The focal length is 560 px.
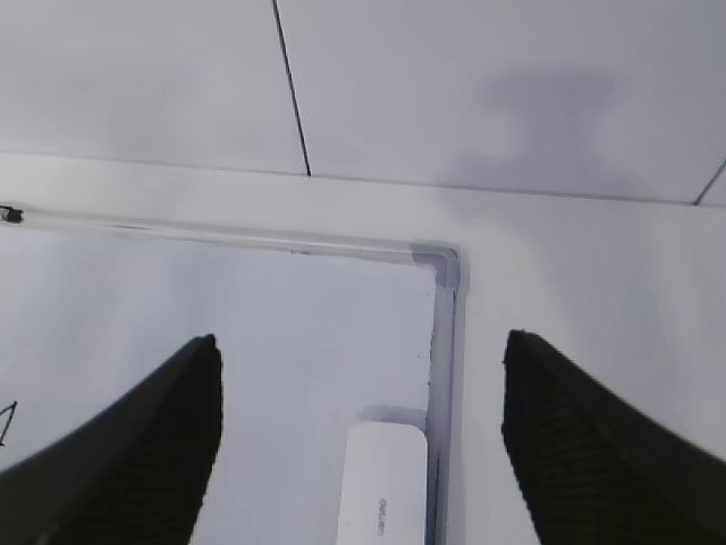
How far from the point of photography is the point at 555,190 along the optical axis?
579 mm

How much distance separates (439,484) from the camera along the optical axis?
43.4 cm

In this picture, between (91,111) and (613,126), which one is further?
(91,111)

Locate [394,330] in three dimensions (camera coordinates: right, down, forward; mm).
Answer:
(26, 72, 502)

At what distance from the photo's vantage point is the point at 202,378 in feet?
0.348

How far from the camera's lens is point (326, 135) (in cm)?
55.5

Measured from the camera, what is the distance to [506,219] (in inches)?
22.43

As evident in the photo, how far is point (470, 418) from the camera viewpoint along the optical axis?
1.524ft

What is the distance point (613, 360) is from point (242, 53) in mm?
415

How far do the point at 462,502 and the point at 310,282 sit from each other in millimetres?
231

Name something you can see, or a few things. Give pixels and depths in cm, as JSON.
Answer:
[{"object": "eraser", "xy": [383, 483], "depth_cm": 40.8}]

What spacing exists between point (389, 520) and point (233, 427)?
0.151 meters

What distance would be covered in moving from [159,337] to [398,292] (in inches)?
8.80

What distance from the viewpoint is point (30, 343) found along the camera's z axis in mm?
514

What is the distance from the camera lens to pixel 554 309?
513mm

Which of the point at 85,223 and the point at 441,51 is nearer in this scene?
the point at 441,51

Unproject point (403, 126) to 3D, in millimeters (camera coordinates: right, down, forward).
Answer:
(36, -119, 531)

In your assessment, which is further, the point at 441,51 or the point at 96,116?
the point at 96,116
